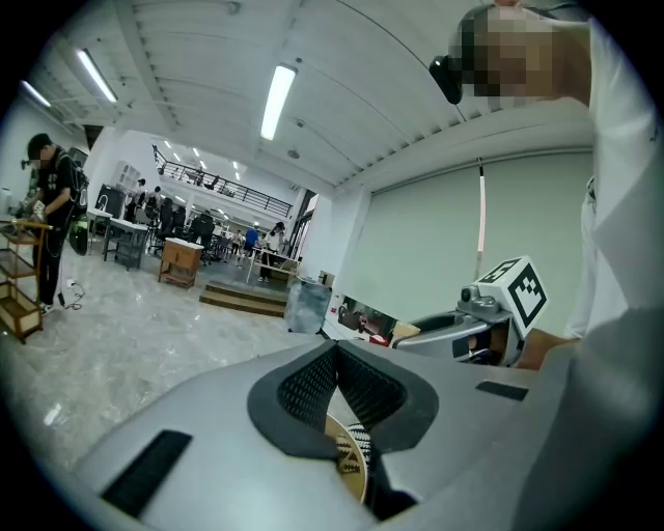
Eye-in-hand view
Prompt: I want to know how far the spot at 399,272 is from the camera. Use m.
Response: 1.74

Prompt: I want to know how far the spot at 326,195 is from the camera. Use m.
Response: 3.29

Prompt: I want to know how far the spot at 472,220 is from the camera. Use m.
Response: 1.16

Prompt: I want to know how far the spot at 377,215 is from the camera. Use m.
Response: 2.32

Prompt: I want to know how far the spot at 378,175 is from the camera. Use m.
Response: 2.13

